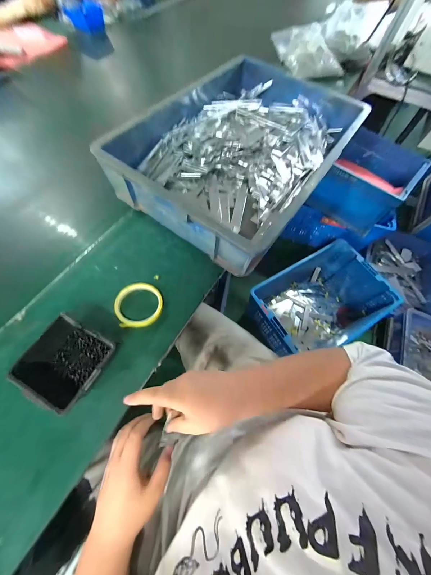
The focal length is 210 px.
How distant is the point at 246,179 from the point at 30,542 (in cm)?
80.1

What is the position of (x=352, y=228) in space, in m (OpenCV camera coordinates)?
(0.727, -0.314, 1.129)

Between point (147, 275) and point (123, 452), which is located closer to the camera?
point (123, 452)

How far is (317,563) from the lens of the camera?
0.512 feet

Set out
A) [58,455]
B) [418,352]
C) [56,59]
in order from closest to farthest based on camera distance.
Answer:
[58,455] → [56,59] → [418,352]

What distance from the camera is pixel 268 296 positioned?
1.240 metres

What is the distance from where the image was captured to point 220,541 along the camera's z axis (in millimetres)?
228

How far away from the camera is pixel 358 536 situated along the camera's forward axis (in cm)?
15.0

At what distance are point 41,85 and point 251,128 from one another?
0.953 m

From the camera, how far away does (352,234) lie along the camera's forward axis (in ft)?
3.751

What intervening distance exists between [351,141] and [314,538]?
1.563 m

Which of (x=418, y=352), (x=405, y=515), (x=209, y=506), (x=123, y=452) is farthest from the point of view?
(x=418, y=352)

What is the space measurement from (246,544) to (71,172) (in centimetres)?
143.6

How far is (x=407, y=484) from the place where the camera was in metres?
0.156

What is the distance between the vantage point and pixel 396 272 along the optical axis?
1309mm

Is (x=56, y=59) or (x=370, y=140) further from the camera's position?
(x=370, y=140)

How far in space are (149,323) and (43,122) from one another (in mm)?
1121

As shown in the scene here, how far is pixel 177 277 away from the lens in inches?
18.52

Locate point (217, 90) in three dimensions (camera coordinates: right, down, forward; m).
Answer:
(0.006, -0.595, 0.641)

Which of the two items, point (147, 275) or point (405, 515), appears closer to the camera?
point (405, 515)

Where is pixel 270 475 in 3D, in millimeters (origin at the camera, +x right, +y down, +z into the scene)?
(60, 206, 232)

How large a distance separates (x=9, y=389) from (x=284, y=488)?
46.0 cm

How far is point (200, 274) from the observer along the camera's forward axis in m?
0.478
